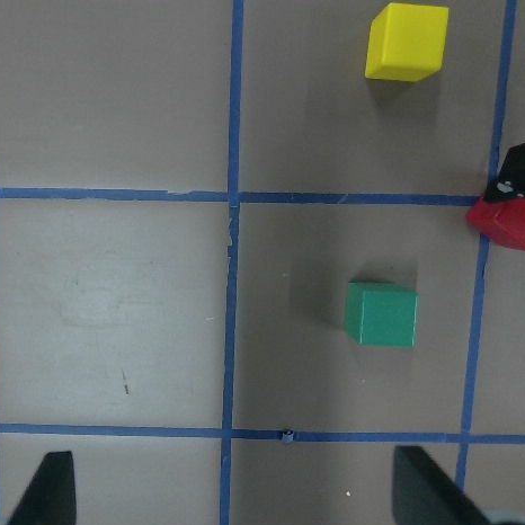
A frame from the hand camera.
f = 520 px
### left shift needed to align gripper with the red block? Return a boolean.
False

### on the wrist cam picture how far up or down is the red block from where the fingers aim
Up by 6.8cm.

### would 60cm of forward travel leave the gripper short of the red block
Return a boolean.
False

